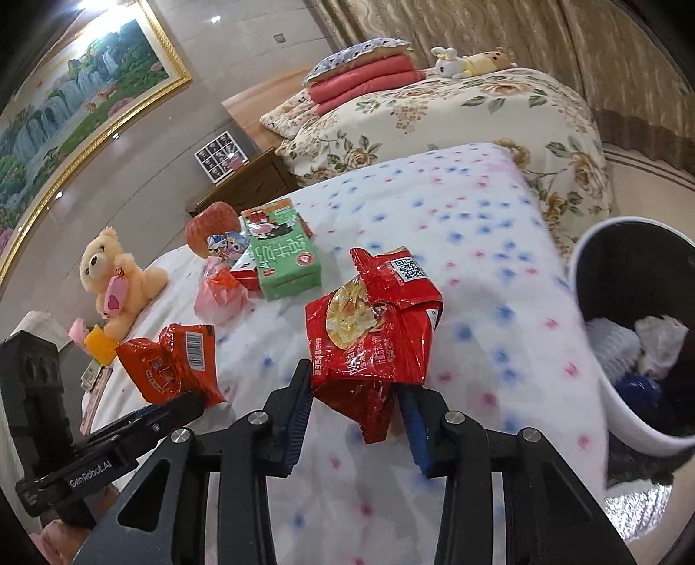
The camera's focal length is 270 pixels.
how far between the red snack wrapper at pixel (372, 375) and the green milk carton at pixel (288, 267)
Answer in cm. It's about 13cm.
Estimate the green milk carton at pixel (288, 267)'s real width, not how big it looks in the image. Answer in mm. 46mm wide.
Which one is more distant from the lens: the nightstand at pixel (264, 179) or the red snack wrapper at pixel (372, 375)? The more distant is the nightstand.
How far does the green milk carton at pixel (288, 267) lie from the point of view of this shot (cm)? It's roughly 20cm from the lens.
